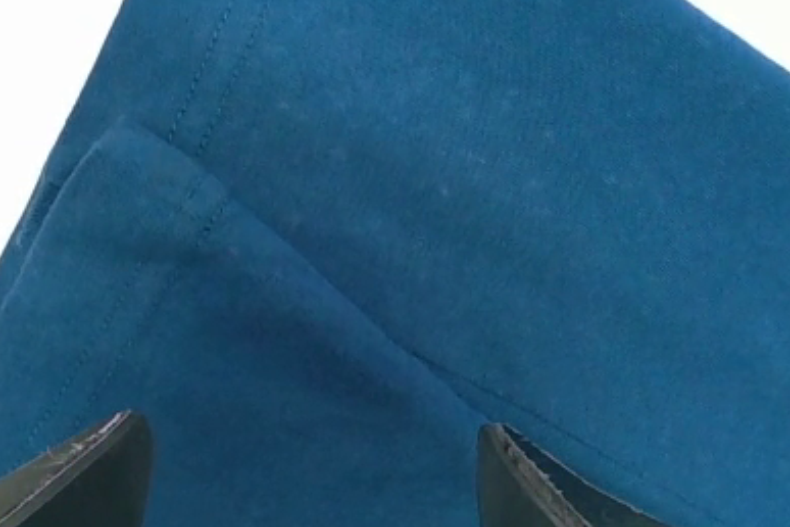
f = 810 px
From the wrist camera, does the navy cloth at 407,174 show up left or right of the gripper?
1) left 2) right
2

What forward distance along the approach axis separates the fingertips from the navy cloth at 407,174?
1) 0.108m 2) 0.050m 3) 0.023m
2

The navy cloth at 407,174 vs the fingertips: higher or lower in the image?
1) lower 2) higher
2

